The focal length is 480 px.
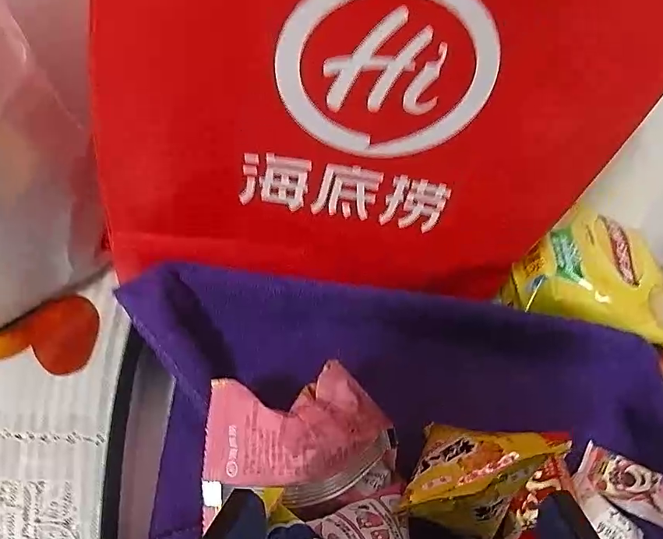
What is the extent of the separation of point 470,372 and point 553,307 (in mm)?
79

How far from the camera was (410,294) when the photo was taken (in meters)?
0.260

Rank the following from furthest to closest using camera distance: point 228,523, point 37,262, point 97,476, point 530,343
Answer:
point 530,343
point 37,262
point 97,476
point 228,523

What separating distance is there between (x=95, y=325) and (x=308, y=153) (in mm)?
151

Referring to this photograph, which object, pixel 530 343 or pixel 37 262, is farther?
pixel 530 343

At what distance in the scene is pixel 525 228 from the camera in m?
0.234

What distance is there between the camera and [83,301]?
0.835ft

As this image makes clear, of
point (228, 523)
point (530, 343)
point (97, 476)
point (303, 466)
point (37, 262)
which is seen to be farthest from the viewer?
point (530, 343)

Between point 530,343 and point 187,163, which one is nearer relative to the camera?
point 187,163

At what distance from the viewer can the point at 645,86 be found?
0.535ft

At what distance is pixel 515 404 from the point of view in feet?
0.866

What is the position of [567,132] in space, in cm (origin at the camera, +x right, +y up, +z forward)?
(10.0, 6.5, 18.8)

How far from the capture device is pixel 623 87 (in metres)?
0.165

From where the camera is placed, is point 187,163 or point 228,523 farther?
point 187,163

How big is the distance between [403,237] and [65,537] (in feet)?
0.717

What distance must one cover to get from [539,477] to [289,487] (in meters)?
0.132

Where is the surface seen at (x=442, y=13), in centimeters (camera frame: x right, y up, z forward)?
(3.5, 9.4, 15.3)

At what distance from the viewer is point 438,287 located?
26.7 cm

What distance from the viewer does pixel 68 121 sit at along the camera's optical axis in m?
0.216

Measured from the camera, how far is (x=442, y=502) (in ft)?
0.521

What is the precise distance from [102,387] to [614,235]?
376mm

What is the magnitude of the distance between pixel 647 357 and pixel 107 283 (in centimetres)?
36.2

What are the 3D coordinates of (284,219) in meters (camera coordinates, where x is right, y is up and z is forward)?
(-0.022, 0.024, 0.228)
